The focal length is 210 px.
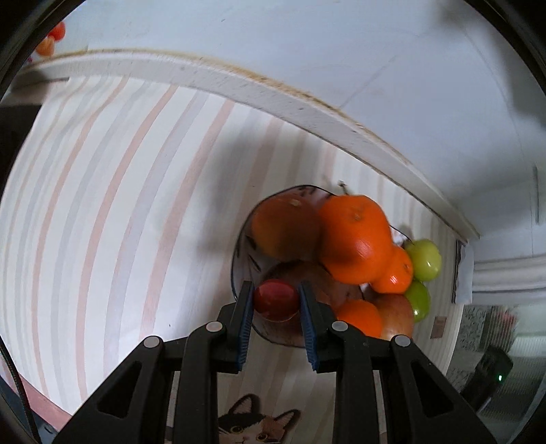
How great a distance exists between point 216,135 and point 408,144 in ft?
0.805

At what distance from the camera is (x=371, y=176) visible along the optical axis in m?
0.274

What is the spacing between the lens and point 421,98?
0.147 m

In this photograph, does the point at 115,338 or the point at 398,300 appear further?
the point at 398,300

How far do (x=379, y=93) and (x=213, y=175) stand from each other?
0.653 ft

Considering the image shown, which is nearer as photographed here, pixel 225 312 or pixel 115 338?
pixel 225 312

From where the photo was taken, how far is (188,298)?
17.4 cm

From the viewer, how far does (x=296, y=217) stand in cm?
14.9

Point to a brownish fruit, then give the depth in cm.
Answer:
(286, 229), 14.8 cm

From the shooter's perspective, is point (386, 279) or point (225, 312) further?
point (386, 279)

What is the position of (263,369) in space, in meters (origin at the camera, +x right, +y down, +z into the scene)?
(-0.012, 0.144, 0.186)

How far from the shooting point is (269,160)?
22.1cm

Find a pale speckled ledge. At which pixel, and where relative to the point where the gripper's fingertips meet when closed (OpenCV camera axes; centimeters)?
(211, 77), offset (-7.2, -21.0, 5.2)

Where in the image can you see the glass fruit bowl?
(238, 253)

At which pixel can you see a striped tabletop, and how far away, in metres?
(112,212), 0.158 metres

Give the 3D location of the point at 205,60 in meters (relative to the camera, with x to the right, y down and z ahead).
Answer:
(-0.078, -0.191, 0.165)

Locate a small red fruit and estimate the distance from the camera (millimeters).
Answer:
[275,300], 105 millimeters

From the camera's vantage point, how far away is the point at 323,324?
0.075 metres

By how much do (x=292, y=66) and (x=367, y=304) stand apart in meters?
0.243

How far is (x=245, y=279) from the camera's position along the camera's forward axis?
0.170 metres

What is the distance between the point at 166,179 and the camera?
0.593ft

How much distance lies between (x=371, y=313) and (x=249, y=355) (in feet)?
0.409
